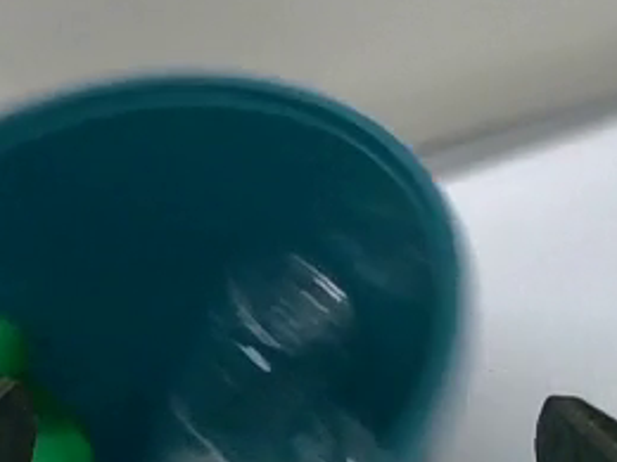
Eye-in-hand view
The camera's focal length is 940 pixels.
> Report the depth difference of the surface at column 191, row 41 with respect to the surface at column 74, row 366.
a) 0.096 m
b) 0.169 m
b
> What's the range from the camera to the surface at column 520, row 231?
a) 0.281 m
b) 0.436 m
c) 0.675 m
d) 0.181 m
c
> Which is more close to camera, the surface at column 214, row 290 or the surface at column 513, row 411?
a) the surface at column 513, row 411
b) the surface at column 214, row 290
b
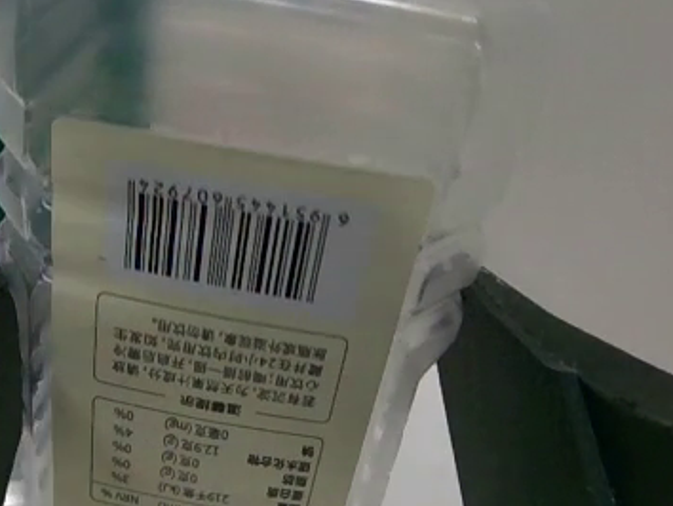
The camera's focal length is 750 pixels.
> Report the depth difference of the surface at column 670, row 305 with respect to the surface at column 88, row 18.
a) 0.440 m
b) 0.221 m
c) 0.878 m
a
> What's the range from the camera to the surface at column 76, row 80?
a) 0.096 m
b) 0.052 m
a
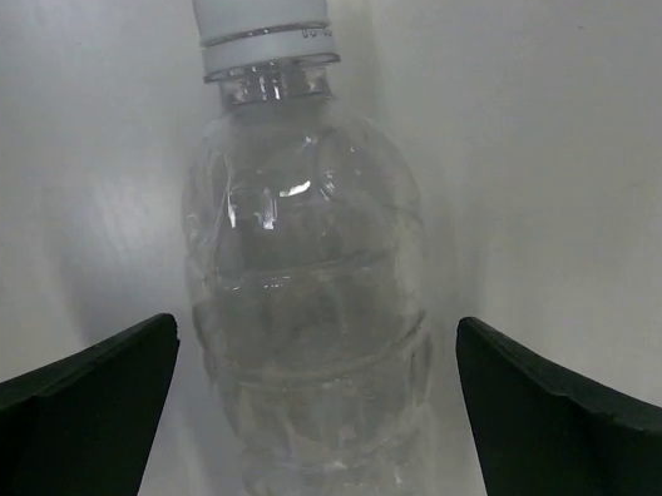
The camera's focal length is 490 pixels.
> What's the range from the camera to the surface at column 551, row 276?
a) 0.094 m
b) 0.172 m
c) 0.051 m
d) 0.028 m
b
